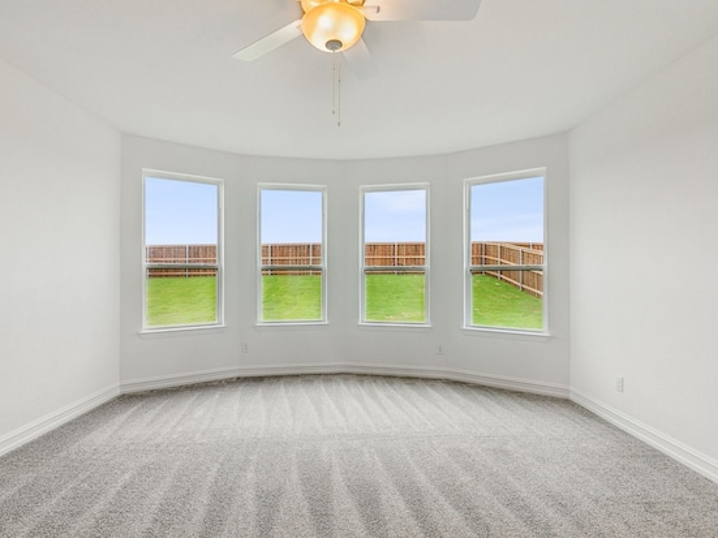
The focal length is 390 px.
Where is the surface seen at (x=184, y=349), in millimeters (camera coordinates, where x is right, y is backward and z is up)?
(-1951, -4267, -900)

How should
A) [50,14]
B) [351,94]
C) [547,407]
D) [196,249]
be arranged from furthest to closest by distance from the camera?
[196,249] > [547,407] > [351,94] > [50,14]

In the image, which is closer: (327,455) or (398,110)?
(327,455)

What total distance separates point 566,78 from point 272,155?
10.1ft

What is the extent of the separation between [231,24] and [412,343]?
12.1 feet

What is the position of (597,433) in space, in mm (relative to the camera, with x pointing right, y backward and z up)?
(1847, -3116, -1276)

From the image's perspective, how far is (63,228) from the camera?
314 centimetres

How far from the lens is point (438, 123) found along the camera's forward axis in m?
3.67

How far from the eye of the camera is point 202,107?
10.6 ft

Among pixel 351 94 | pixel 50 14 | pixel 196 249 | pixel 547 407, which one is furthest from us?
pixel 196 249

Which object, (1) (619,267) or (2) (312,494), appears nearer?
(2) (312,494)

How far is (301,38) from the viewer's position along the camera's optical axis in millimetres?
2315

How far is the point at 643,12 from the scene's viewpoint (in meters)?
2.16

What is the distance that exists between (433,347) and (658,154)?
281 cm

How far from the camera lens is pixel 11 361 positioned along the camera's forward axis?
2.65m

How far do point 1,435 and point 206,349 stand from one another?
197 cm

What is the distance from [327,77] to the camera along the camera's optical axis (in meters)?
2.79

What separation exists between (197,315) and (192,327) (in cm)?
16

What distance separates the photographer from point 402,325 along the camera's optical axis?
4777 mm

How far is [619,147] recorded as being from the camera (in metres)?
3.29

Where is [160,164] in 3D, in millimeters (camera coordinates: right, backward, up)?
(-2144, -4126, 1126)

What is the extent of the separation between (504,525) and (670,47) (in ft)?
9.79

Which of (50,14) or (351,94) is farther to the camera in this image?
(351,94)
